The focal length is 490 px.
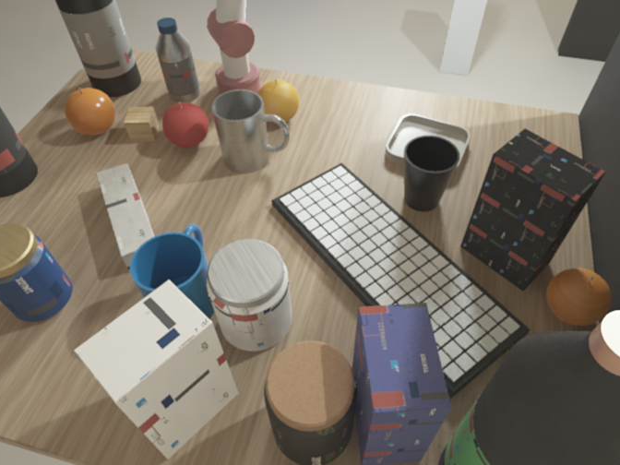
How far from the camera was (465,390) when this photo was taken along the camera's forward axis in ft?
1.799

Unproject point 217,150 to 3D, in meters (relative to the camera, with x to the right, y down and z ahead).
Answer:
(-0.150, -0.132, 0.804)

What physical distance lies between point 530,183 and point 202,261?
366 millimetres

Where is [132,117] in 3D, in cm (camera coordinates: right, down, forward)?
(-28.4, -18.4, 79.9)

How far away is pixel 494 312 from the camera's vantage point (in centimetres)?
59.0

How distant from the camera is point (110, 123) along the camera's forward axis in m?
0.817

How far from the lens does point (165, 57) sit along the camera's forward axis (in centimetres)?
81.6

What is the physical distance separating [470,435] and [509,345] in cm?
21.4

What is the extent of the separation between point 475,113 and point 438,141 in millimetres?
213

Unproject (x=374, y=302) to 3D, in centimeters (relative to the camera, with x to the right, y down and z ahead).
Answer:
(7.9, 8.5, 60.6)

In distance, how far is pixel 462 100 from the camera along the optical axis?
2.865ft

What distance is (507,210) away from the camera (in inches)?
22.40

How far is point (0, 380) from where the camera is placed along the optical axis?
57.1 cm

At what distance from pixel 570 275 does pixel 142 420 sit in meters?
0.483

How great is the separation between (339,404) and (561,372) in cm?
19.6

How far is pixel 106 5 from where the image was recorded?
0.791 metres

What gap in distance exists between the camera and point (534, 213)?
0.541 metres

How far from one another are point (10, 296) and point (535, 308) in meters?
0.620
